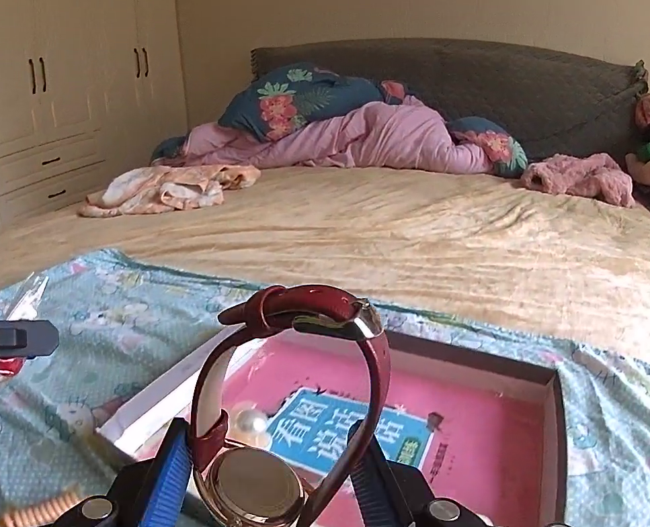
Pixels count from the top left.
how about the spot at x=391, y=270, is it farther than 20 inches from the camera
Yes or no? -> Yes
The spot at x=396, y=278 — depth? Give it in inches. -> 22.8
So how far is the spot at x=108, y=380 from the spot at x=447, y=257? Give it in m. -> 0.525
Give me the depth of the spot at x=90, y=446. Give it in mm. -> 252
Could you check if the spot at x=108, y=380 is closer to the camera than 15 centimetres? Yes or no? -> No
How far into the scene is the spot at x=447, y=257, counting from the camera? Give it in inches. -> 25.8
